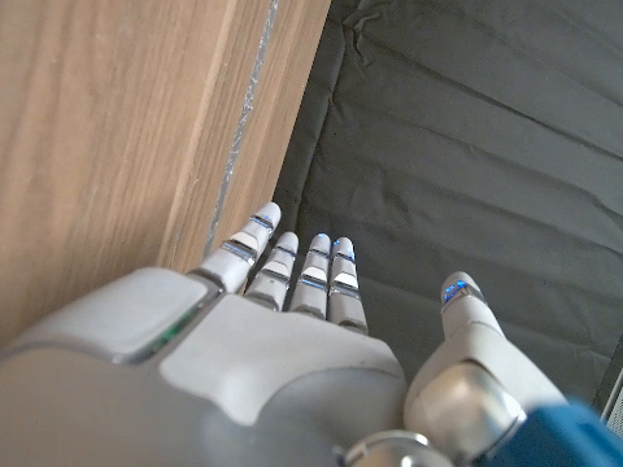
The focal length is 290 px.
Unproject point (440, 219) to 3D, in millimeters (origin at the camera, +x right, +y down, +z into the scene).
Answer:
(255, -24, 539)

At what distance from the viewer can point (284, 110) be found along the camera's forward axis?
0.445 meters

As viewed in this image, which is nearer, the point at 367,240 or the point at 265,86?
the point at 265,86

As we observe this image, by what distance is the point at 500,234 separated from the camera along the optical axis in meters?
0.532

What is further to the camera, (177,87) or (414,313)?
(414,313)

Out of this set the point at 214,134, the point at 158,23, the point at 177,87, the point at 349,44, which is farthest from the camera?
the point at 349,44

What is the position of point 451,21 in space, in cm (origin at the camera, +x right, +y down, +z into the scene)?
(25.9, -36.0, 51.5)

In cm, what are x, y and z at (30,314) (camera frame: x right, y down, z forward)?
(-11.5, 3.2, 13.9)

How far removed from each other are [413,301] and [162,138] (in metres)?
0.501

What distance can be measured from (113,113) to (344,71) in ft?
1.547

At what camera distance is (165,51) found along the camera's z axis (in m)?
0.166

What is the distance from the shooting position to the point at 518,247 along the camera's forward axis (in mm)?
532

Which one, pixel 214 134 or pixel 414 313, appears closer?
pixel 214 134

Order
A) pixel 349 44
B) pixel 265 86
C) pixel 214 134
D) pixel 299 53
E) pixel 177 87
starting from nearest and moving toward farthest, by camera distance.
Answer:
1. pixel 177 87
2. pixel 214 134
3. pixel 265 86
4. pixel 299 53
5. pixel 349 44

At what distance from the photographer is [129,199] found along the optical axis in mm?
176

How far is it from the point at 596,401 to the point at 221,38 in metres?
0.889

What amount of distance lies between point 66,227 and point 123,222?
0.035 meters

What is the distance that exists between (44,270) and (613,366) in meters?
0.900

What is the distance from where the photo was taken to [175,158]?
0.683ft

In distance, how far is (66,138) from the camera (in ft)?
0.426

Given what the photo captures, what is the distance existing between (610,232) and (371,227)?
0.499m

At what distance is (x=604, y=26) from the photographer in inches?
19.38

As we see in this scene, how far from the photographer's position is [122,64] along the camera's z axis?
14.4 cm
